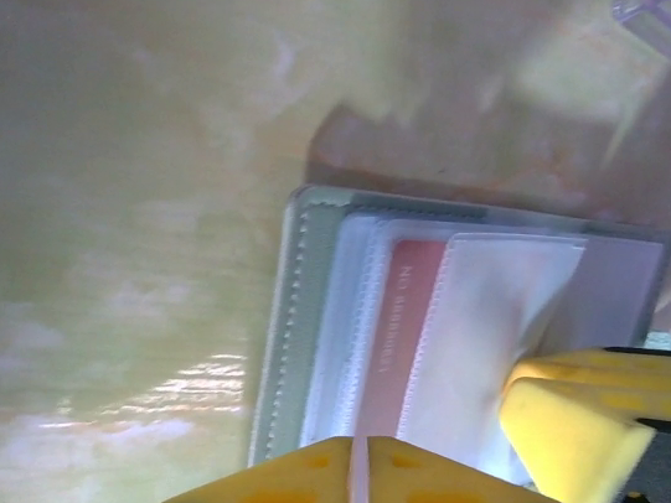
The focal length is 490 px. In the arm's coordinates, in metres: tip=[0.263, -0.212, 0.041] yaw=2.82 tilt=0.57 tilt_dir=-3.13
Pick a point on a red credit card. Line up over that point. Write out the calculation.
Red credit card: at (407, 328)
Going straight down, the gripper lands at: (311, 379)
Error right in the picture ≈ 0.025 m
Error up in the picture ≈ 0.007 m
Picture right, in the arm's axes = (cos(yaw), sin(yaw)) = (cos(2.82), sin(2.82)) = (-0.949, 0.316)
Picture up, in the arm's axes = (-sin(yaw), cos(yaw)) = (-0.316, -0.949)
Move = error right × picture right + error up × picture up = 0.025 × (-0.949, 0.316) + 0.007 × (-0.316, -0.949) = (-0.026, 0.001) m
New position = tip + move = (0.263, -0.212) + (-0.026, 0.001) = (0.237, -0.211) m
Length of the move = √((-0.026)² + 0.001²) = 0.026 m
Already lined up (within 0.02 m)? 0.026 ≥ 0.02, so no
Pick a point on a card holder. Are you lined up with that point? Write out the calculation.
Card holder: at (283, 341)
Going straight down, the gripper lands at: (311, 379)
Error right in the picture ≈ -0.005 m
Error up in the picture ≈ 0.009 m
Picture right, in the arm's axes = (cos(yaw), sin(yaw)) = (cos(2.82), sin(2.82)) = (-0.949, 0.316)
Picture up, in the arm's axes = (-sin(yaw), cos(yaw)) = (-0.316, -0.949)
Move = error right × picture right + error up × picture up = -0.005 × (-0.949, 0.316) + 0.009 × (-0.316, -0.949) = (0.002, -0.010) m
New position = tip + move = (0.263, -0.212) + (0.002, -0.010) = (0.265, -0.222) m
Length of the move = √(0.002² + (-0.010)²) = 0.010 m
Lined up (within 0.02 m)? 0.010 < 0.02, so yes
